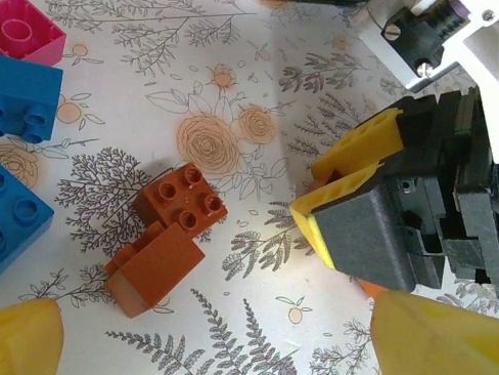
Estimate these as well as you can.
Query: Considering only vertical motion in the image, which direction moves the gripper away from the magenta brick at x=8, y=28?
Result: down
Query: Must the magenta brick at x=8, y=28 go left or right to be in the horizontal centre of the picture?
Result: right
